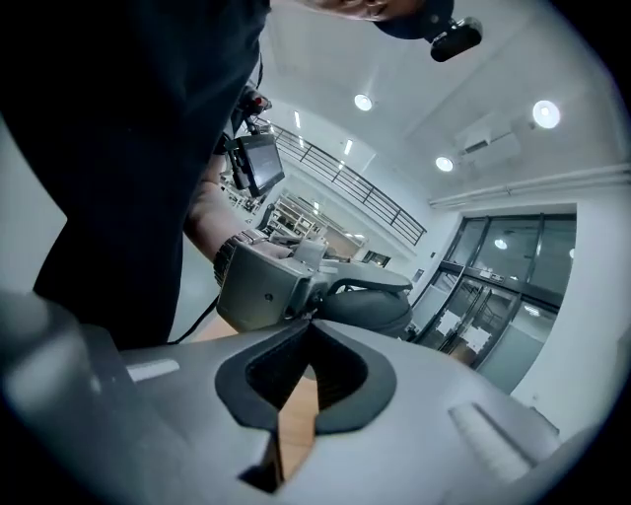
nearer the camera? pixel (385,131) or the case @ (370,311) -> the case @ (370,311)
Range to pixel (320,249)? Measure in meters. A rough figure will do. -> 0.15 m
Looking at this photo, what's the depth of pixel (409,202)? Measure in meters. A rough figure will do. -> 4.22 m
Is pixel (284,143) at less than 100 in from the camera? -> no
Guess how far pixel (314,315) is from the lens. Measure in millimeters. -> 125 mm
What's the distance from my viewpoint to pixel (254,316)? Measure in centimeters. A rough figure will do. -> 10 cm
